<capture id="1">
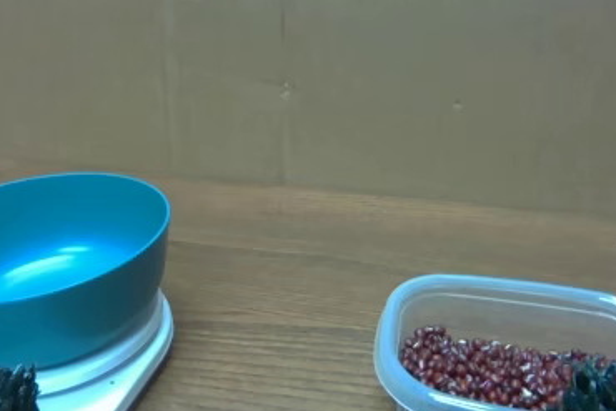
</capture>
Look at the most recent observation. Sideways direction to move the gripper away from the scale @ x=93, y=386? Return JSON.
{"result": "right"}
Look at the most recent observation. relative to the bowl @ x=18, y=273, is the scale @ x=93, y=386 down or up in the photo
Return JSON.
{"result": "down"}
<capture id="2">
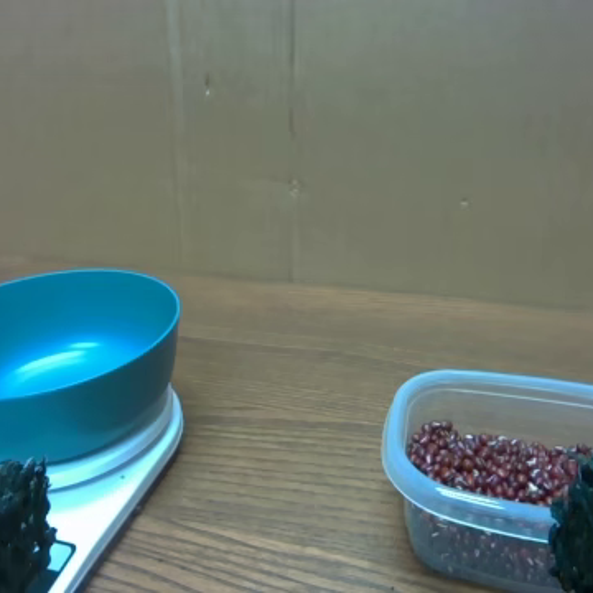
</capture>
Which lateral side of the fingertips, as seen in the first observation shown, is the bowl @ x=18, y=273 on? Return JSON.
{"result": "left"}
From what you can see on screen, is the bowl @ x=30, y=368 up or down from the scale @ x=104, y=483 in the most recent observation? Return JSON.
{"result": "up"}
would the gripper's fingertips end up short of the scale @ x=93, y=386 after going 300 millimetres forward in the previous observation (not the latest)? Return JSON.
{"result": false}
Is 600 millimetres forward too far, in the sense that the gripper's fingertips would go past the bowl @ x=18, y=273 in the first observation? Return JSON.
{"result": true}
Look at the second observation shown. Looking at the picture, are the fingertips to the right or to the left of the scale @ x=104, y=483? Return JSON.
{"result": "right"}
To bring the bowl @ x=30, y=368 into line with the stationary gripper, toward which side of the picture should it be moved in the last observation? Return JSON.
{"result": "right"}
